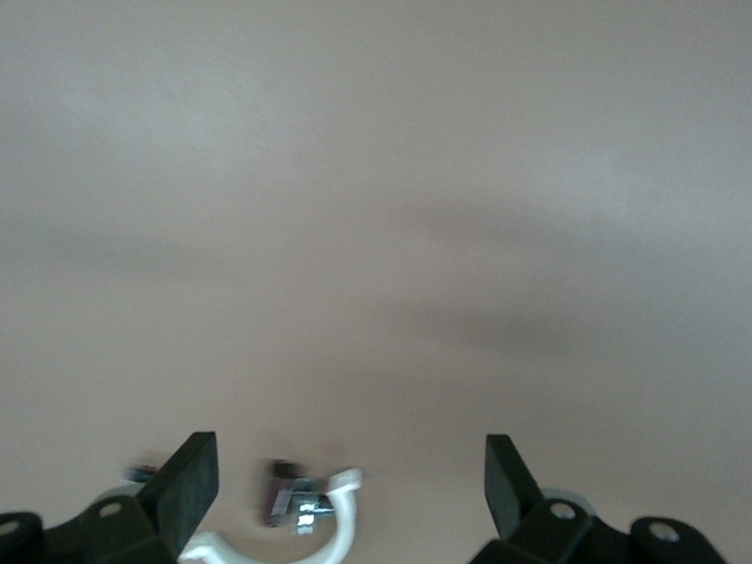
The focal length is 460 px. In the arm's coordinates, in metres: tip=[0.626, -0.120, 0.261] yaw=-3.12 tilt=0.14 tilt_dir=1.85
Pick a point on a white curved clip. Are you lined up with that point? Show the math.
White curved clip: pixel (207, 546)
Where the gripper would land: (358, 291)
Error right in the image ~ -0.170 m
Error up in the image ~ -0.274 m
Image right, in the arm's axes = (cos(yaw), sin(yaw)) = (cos(-3.12), sin(-3.12)) = (-1.000, -0.022)
Image up, in the arm's axes = (-sin(yaw), cos(yaw)) = (0.022, -1.000)
Move = error right * image right + error up * image up = -0.170 * (-1.000, -0.022) + (-0.274) * (0.022, -1.000) = (0.164, 0.278) m
Target = tip + move = (0.626, -0.120) + (0.164, 0.278) = (0.790, 0.158) m
Length of the move = sqrt(0.164**2 + 0.278**2) = 0.323 m
Lined up (within 0.02 m)? 0.323 >= 0.02, so no
